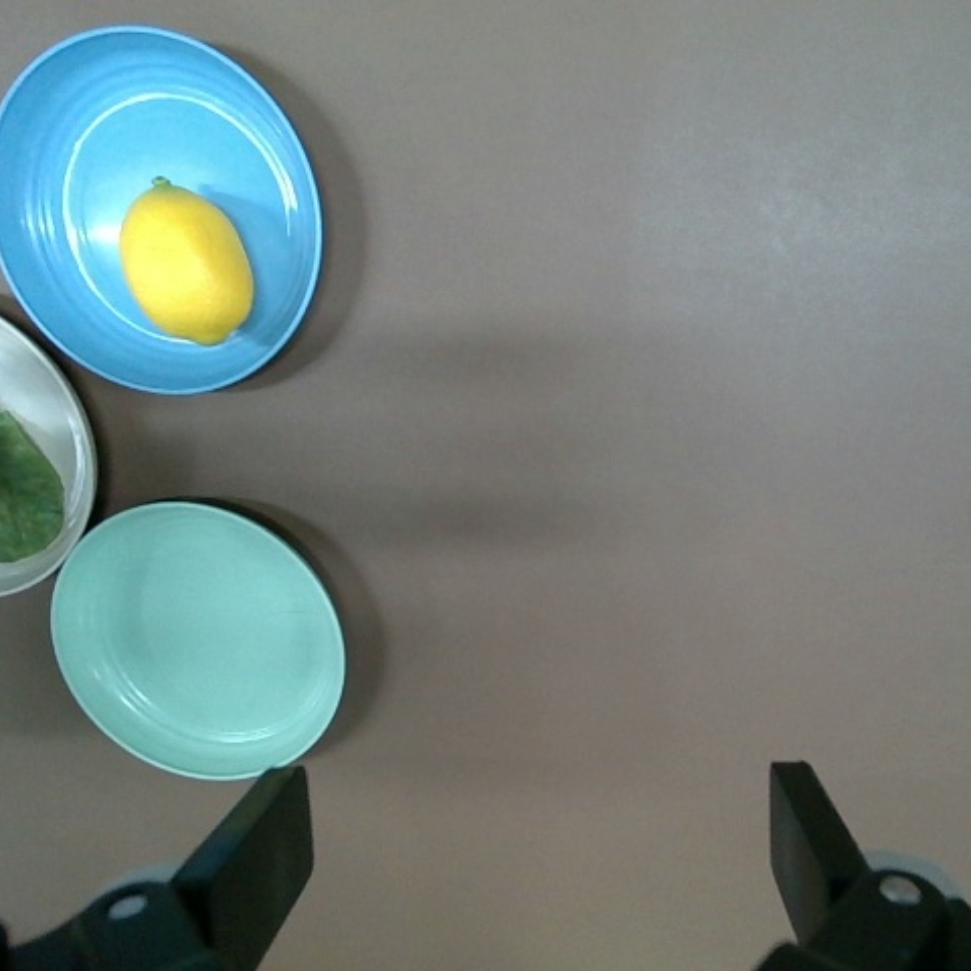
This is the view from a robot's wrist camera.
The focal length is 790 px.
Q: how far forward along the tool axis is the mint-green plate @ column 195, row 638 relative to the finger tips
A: 35.5 cm in the pointing direction.
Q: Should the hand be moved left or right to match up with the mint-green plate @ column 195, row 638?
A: Left for the mint-green plate @ column 195, row 638.
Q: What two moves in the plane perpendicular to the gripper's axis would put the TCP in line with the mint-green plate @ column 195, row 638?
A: The gripper should go 25.4 cm left and 8.2 cm down.
